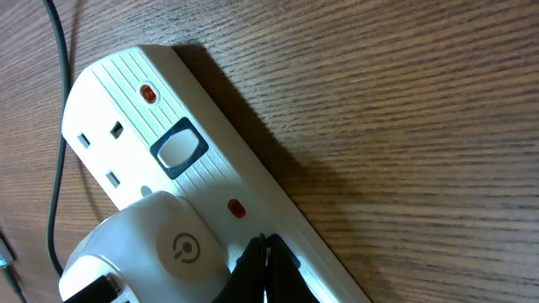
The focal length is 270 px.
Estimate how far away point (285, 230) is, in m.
0.099
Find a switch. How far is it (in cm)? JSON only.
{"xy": [180, 146], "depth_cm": 10.2}
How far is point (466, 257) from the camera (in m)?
0.090
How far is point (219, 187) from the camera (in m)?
0.101
